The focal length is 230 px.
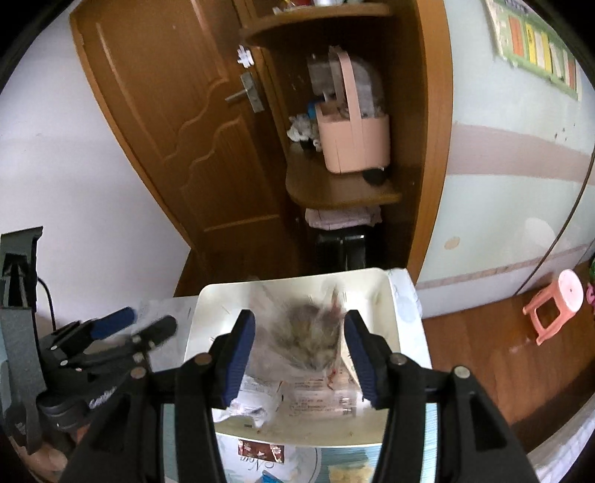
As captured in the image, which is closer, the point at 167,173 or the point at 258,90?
the point at 258,90

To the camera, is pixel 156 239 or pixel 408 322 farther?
pixel 156 239

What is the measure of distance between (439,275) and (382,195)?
0.378m

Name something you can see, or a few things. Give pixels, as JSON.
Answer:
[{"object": "clear snack bag", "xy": [309, 334]}]

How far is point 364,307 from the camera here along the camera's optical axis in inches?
14.69

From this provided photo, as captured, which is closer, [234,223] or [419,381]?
[419,381]

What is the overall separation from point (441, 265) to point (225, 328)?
2.054ft

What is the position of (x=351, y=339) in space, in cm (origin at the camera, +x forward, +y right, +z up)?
(10.1, 2.5, -4.0)

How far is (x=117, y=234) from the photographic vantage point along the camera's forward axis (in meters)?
0.883

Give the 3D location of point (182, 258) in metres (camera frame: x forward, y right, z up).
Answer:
(1.402, -0.789, -0.023)

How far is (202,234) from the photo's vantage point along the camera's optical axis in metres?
1.425

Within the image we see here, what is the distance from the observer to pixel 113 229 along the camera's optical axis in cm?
86.2

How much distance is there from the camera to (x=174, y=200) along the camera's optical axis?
1.198 metres

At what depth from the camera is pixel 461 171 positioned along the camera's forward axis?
13.83 inches

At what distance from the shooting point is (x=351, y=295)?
375mm

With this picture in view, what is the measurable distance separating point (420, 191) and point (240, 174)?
0.918 meters

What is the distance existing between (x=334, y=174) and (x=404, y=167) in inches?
7.59

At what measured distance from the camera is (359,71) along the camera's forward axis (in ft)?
1.163
